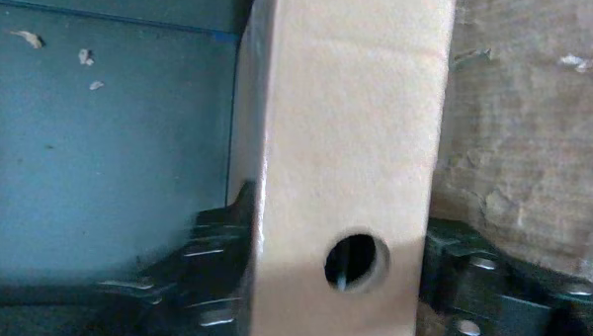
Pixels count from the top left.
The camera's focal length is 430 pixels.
What's the range from the camera to point (395,148)?
=> In this image, the depth of point (395,148) is roughly 12.3 centimetres.
Point (401,150) and point (200,188): which is further from the camera?
=> Depth comparison of point (401,150) and point (200,188): the farther is point (200,188).
What distance is point (362,62) from the camera at?
=> The z-distance from the camera to point (362,62) is 12.0 centimetres.
Please report the distance between the lens and point (85,222).
=> The z-distance from the camera to point (85,222) is 28.9 centimetres.
